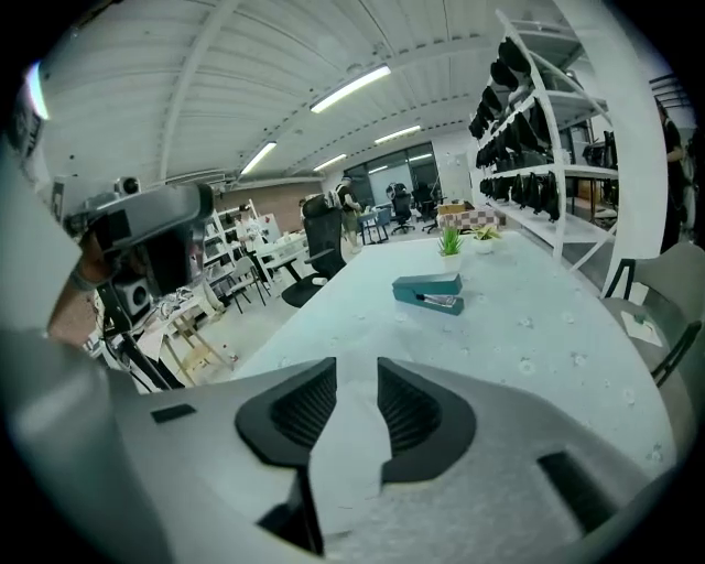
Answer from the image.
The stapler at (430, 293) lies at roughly 27 cm from the camera.
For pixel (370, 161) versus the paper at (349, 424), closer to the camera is the paper at (349, 424).
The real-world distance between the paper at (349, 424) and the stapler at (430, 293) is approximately 23 cm.
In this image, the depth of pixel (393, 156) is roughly 457 cm.
